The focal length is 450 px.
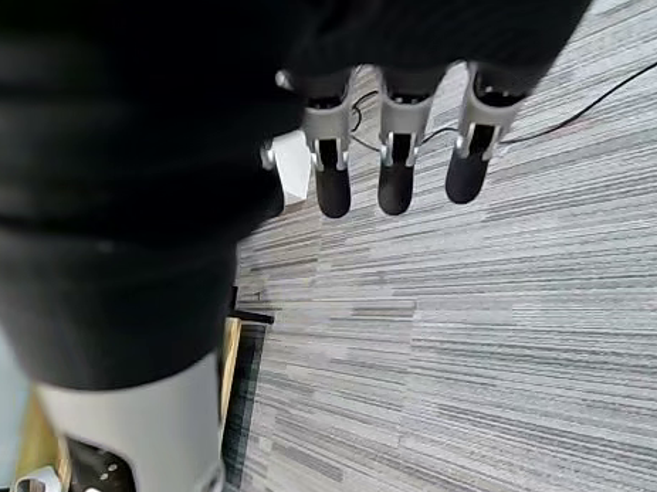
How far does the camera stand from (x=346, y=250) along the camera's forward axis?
3.701 feet

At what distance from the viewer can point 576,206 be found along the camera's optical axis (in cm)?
71.7

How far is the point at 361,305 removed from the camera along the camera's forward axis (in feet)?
3.39

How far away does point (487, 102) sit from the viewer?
0.13m

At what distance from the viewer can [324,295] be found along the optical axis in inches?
45.23

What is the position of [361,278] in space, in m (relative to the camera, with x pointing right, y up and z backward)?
(0.079, -0.079, -1.058)

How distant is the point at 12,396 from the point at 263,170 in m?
1.39

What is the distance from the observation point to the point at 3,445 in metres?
1.07

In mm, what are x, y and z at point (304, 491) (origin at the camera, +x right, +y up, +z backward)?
(-55, -586, -1006)

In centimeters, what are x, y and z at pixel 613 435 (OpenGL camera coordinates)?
(37.7, -25.2, -58.2)

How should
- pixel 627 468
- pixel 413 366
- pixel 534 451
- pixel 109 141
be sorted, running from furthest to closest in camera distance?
pixel 413 366 → pixel 534 451 → pixel 627 468 → pixel 109 141

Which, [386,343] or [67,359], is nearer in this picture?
[67,359]

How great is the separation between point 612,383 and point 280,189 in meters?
0.69

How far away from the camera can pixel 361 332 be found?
3.307 ft

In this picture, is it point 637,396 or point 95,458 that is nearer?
point 95,458

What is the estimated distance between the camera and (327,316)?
112.0 centimetres

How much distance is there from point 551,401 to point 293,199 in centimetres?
91.5

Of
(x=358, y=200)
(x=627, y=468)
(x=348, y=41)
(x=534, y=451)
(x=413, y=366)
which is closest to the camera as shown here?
(x=348, y=41)

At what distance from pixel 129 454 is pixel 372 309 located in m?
0.96

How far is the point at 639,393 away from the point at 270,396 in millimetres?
890

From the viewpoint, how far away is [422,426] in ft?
2.66

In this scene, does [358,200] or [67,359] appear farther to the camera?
[358,200]

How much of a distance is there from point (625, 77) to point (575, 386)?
0.47 m
